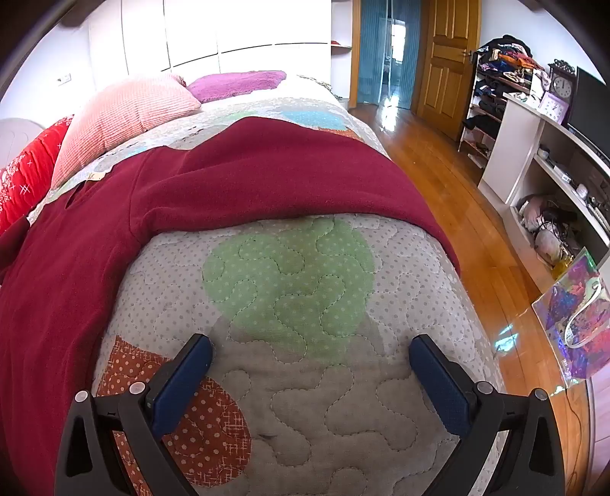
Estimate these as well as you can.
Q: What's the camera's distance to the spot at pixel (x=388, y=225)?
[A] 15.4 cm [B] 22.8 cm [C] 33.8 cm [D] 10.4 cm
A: A
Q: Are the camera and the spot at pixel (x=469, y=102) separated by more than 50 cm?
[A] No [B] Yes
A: B
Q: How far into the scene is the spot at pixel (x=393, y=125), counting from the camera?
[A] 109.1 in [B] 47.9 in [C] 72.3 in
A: C
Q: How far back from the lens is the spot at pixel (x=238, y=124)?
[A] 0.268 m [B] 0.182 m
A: B
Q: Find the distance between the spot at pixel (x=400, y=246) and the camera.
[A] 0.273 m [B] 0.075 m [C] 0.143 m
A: C
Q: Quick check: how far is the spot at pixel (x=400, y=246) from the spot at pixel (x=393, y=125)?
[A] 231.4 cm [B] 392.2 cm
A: A
